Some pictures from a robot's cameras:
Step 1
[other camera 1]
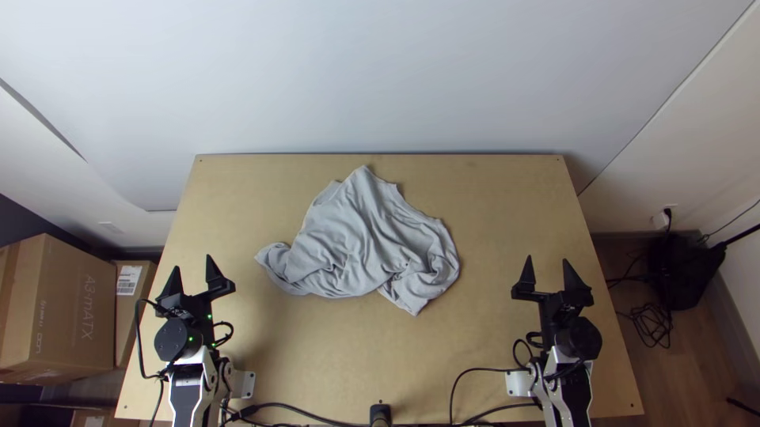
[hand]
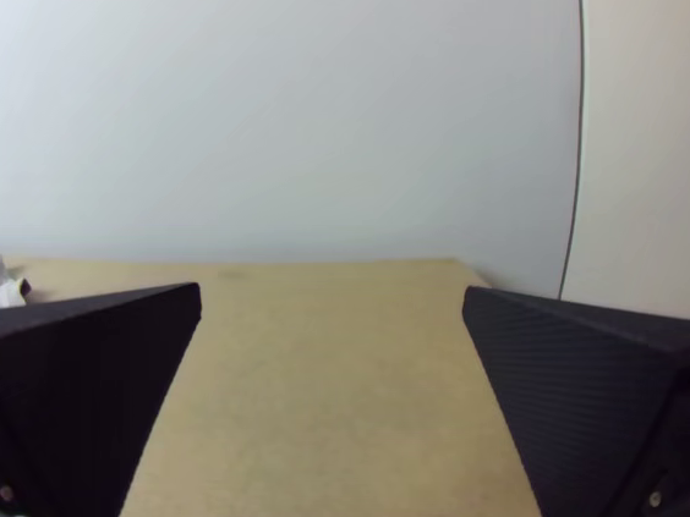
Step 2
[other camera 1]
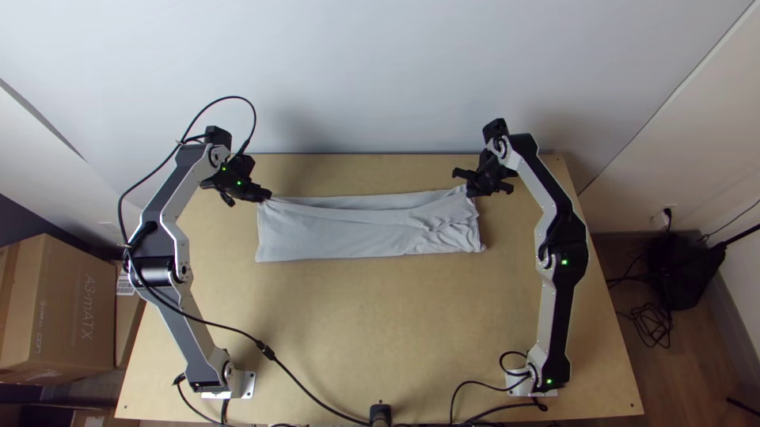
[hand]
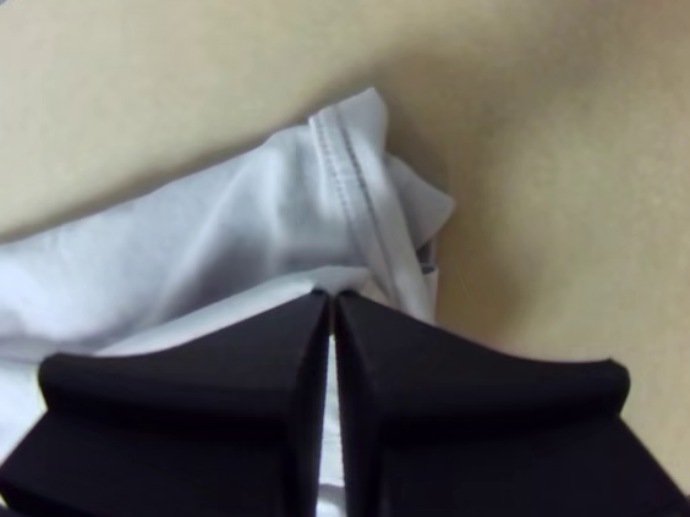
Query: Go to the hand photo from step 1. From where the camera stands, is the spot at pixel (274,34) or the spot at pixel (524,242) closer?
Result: spot at pixel (274,34)
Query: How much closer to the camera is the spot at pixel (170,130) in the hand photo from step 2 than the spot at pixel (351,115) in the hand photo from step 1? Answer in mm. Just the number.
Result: 399
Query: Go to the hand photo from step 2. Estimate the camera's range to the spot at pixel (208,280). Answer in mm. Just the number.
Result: 157
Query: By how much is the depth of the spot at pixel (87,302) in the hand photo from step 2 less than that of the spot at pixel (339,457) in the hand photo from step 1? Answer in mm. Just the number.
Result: 76
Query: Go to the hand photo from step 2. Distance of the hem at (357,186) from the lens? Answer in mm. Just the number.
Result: 132
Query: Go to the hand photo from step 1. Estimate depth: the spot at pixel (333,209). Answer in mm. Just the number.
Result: 604
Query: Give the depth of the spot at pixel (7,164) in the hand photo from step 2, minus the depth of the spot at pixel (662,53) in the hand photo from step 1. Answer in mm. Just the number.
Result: -324
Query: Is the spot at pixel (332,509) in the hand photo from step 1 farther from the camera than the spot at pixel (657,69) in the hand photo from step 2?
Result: Yep.
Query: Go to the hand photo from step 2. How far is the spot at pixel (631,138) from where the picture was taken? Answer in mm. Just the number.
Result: 129
